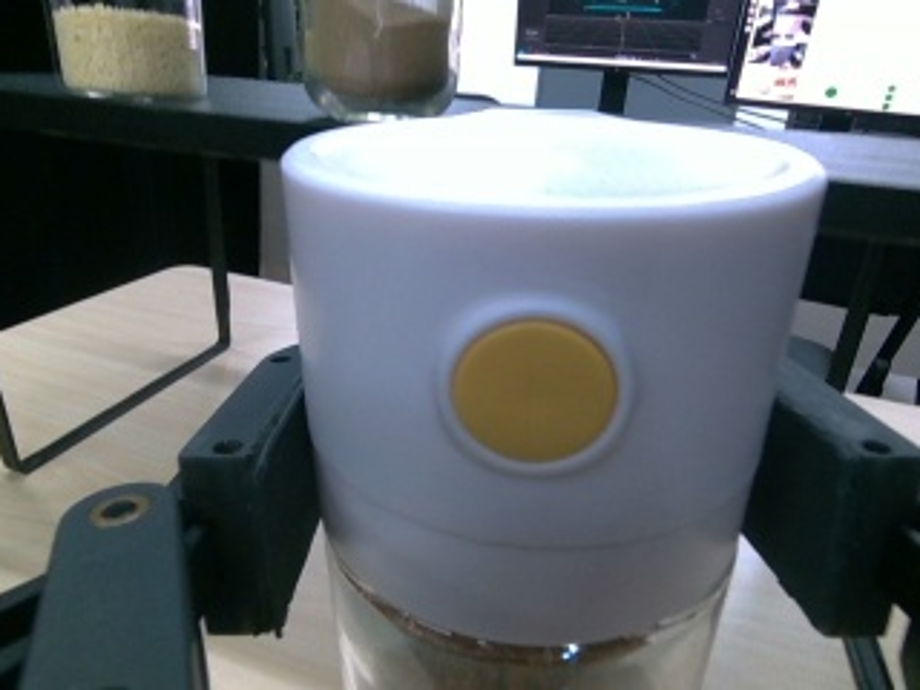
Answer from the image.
1. If a crop box centered on the yellow button located at column 536, row 380 were slid until it was centered on the tall jar located at column 378, row 41, would it slide left or right?
Left
2. If the centre marker had to be moved to sit on the shorter jar located at column 127, row 41, should the marker go left or right?
Left
3. To push the tall jar located at column 378, row 41 away from the shorter jar located at column 127, row 41, should I put my hand on the left or right side of the tall jar located at column 378, row 41, as seen from the camera?
Left
4. For a loop over y counting up from 0 in top-left-origin pixel coordinates, which is reached first, the yellow button located at column 536, row 380 or the tall jar located at column 378, row 41?
The tall jar
5. Towing the yellow button located at column 536, row 380 and the tall jar located at column 378, row 41 away from the lens together, is the yellow button located at column 536, row 380 the trailing one?
Yes
